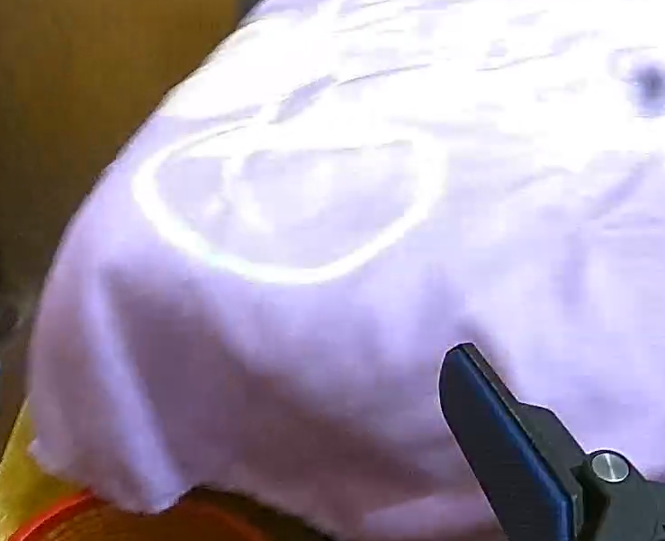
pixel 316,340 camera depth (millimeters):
247
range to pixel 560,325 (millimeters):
239
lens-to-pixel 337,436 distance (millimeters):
254
